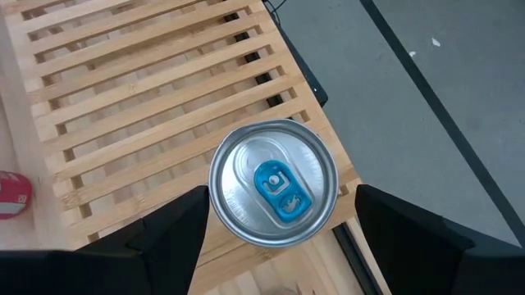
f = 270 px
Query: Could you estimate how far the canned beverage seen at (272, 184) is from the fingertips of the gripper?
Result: 8 mm.
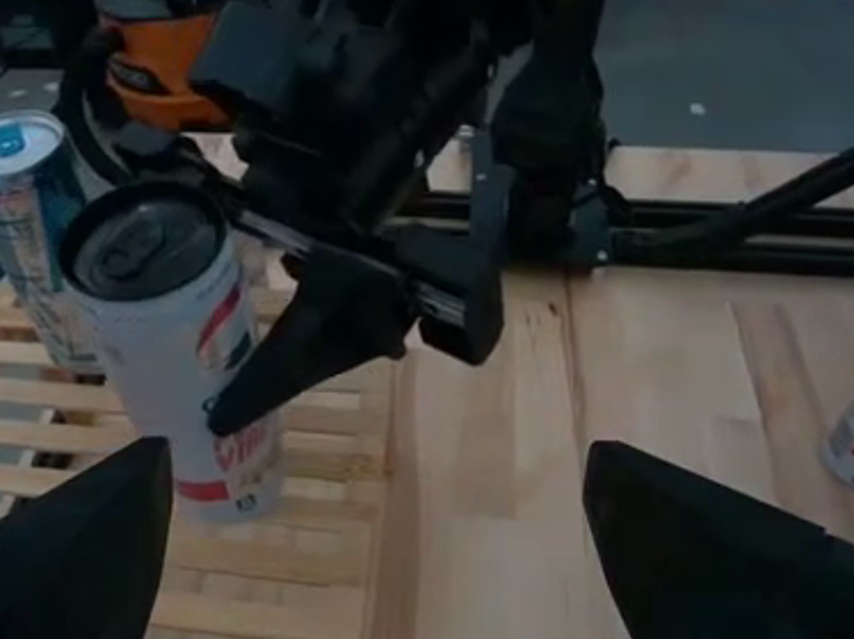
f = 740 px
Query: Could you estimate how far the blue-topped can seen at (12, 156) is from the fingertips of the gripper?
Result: 279 mm.
